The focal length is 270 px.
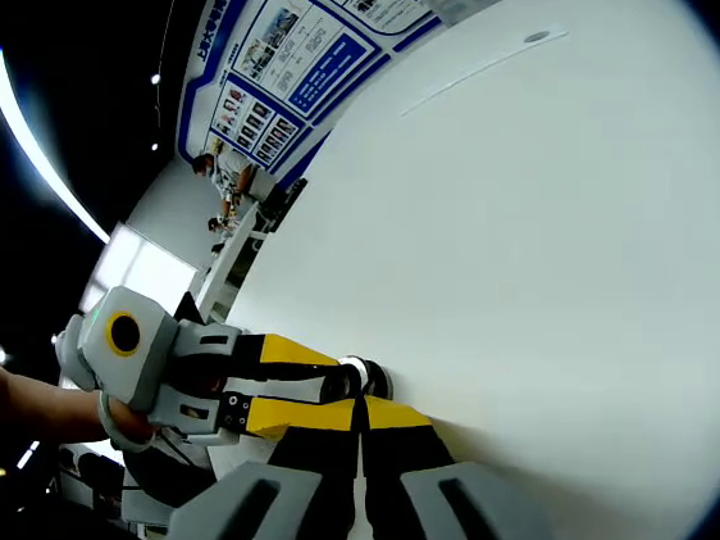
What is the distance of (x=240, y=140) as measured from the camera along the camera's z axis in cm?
313.8

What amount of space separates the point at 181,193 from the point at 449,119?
197.62 inches

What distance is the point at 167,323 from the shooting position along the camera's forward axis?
0.489 ft

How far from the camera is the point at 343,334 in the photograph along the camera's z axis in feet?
0.648

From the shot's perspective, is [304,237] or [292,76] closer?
[304,237]

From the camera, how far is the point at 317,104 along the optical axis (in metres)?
2.326

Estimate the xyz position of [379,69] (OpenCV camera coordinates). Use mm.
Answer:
(164, -1658, 1798)

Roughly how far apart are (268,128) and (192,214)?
2.230 metres

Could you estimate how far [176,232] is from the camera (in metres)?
3.802

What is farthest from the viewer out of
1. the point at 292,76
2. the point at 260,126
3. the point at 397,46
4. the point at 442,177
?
the point at 260,126

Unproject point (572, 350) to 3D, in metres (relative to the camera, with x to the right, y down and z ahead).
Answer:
(0.081, 0.031, 0.077)

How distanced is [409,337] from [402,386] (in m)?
0.029

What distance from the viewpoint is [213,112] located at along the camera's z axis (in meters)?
2.703

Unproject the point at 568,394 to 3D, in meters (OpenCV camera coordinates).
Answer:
(0.076, 0.046, 0.069)

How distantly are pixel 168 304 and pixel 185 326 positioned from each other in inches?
181.32

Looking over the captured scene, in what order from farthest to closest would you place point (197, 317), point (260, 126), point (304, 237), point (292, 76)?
point (260, 126) → point (292, 76) → point (197, 317) → point (304, 237)

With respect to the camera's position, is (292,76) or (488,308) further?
(292,76)

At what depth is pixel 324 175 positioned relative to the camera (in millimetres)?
529

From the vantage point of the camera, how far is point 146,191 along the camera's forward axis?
3547 millimetres

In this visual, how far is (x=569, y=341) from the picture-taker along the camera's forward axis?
7.9 centimetres

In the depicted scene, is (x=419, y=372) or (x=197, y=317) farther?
(x=197, y=317)

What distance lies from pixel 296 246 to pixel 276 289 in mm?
73

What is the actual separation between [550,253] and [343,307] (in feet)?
0.513
